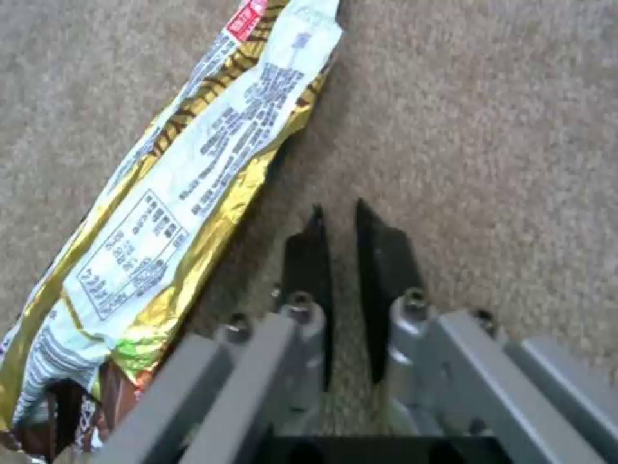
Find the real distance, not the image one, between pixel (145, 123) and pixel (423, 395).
151 mm
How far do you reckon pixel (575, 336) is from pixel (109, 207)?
176 mm
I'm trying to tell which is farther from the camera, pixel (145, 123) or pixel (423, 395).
pixel (145, 123)
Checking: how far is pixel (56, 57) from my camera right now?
172 mm
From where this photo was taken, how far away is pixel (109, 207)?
124 mm
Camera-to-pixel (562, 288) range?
113 mm
